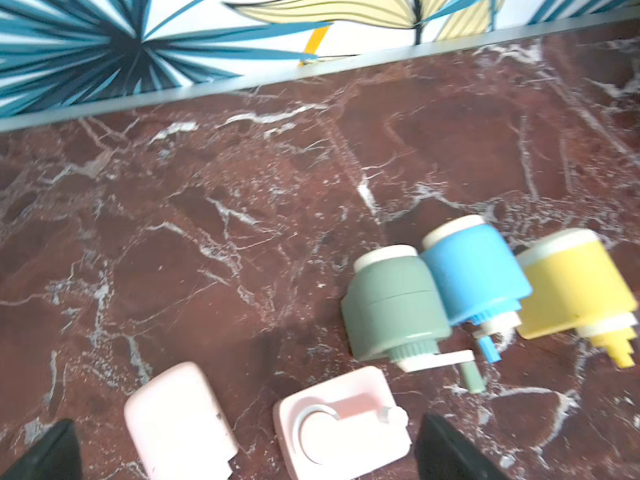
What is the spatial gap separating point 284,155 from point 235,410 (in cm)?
23.8

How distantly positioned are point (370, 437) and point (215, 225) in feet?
0.704

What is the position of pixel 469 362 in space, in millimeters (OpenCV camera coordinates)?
(102, 80, 312)

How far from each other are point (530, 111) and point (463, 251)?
270mm

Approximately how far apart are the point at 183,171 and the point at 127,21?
15.4 centimetres

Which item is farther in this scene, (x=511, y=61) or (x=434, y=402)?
(x=511, y=61)

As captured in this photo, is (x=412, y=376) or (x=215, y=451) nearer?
(x=215, y=451)

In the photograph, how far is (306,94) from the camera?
0.455 metres

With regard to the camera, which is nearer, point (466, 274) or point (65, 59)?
point (466, 274)

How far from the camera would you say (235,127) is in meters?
0.422

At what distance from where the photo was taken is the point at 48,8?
1.038 ft

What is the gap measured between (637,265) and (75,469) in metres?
0.505

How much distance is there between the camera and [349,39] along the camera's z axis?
1.613 feet

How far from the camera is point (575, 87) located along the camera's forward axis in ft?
1.727

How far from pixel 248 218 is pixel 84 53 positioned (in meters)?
0.243

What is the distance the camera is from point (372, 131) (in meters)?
0.452

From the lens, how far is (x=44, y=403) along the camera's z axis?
0.293 meters

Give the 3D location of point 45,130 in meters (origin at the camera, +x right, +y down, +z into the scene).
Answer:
(-0.301, -0.112, 0.378)

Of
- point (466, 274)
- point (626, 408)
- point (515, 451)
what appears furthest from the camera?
point (626, 408)

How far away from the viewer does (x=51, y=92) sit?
15.36 inches

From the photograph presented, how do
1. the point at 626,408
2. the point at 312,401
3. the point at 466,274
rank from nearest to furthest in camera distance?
the point at 312,401, the point at 466,274, the point at 626,408

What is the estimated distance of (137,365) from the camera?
0.318 m

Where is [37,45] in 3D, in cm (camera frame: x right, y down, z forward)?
(-28.6, -18.5, 34.1)
